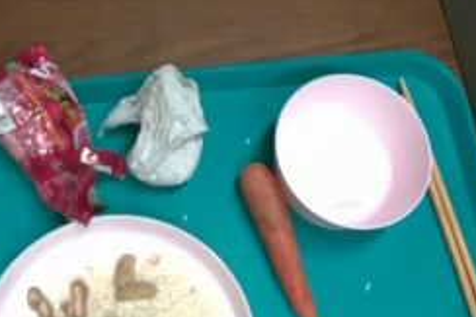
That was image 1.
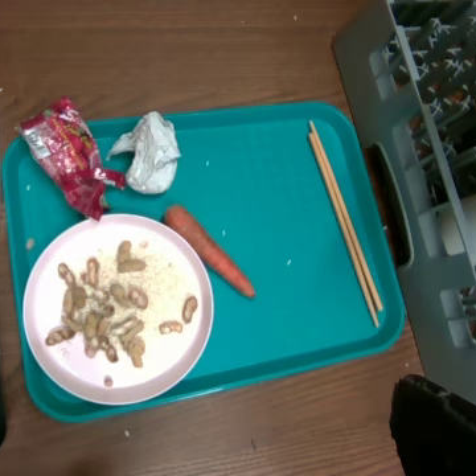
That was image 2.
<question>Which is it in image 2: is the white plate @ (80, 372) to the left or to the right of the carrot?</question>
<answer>left</answer>
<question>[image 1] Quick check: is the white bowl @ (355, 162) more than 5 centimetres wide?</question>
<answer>yes</answer>
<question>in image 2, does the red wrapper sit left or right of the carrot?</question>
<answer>left</answer>
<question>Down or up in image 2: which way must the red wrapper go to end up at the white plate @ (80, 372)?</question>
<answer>down</answer>
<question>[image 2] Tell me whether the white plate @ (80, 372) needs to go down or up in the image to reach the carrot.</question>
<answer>up</answer>
